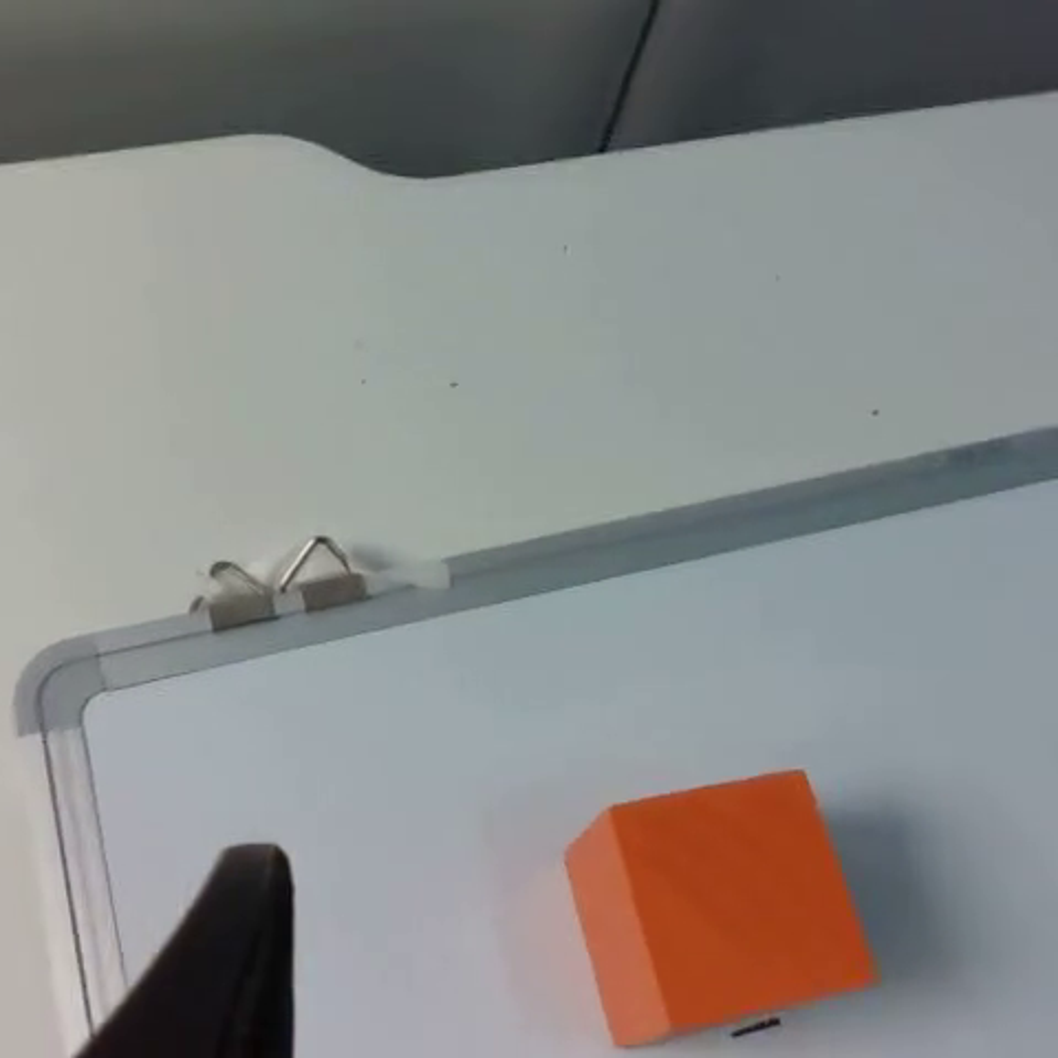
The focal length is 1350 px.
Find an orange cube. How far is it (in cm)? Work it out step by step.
Position in the image: (717, 904)
Edge pixels: (685, 793), (746, 1016)
Size in pixels = sqrt((746 - 685)^2 + (1016 - 793)^2) = 231 px
True size ≈ 4.9 cm
Depth = focal length * true size / size in pixels = 1350 * 4.9 / 231 = 28.6 cm
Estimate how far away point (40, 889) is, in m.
0.350
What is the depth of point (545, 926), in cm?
35.2
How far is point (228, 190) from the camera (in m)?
0.461
